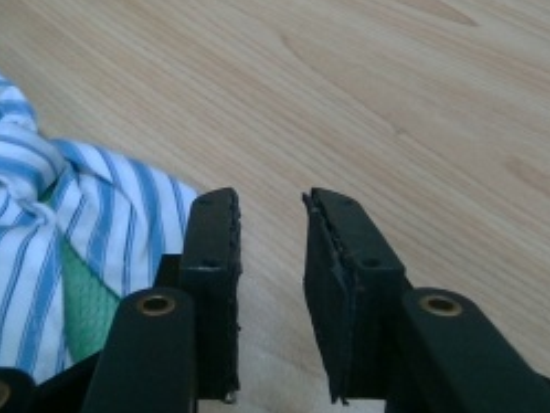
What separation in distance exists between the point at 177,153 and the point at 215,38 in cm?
5.3

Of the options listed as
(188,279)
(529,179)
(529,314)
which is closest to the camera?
(188,279)

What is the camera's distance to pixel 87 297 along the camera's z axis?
0.339 feet

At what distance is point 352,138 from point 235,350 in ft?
0.320

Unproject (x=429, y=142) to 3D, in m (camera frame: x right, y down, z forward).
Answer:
(0.050, -0.021, 0.162)

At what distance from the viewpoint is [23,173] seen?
0.342 feet

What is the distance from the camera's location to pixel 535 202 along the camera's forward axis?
15.4cm

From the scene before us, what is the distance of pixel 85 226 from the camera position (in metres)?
0.108

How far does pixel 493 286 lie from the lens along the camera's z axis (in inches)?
5.53

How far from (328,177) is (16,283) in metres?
0.095

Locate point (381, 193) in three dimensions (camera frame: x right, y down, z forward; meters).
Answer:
(0.032, -0.004, 0.152)

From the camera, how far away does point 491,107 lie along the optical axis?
0.171 metres

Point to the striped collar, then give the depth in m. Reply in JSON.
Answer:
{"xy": [16, 224], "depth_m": 0.103}

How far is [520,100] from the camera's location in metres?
0.173

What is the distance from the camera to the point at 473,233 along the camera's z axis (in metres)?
0.148

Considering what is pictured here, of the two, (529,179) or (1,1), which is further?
(1,1)

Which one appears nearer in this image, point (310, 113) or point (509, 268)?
point (509, 268)

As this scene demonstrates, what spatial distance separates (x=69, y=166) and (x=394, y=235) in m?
0.093
